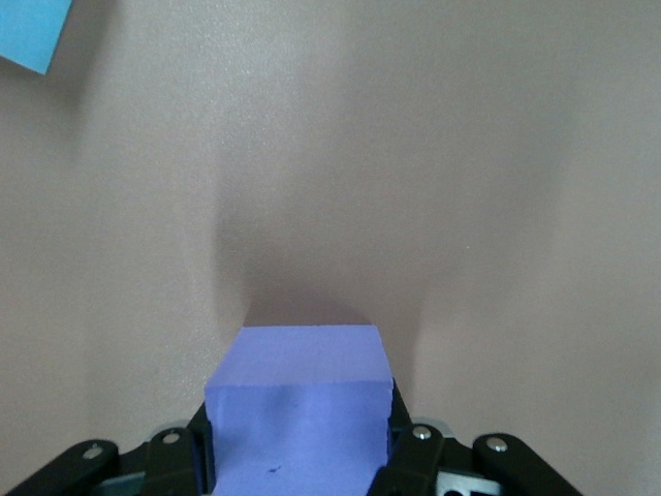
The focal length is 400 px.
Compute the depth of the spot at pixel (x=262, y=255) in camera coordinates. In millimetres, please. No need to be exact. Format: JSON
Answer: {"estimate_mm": 174}
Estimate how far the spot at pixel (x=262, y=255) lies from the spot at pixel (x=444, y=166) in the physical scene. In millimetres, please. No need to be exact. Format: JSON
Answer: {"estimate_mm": 87}
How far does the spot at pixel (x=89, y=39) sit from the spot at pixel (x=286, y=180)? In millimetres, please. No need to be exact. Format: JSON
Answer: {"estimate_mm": 96}
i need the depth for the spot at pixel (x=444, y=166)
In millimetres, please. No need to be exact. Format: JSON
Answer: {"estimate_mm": 172}
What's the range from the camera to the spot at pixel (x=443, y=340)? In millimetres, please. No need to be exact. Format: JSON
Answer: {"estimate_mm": 183}
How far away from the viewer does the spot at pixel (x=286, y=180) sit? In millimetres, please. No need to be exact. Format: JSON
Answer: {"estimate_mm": 170}
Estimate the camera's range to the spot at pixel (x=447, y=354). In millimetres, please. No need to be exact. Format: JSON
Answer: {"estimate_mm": 184}
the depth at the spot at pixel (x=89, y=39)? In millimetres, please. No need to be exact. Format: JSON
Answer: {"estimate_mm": 159}
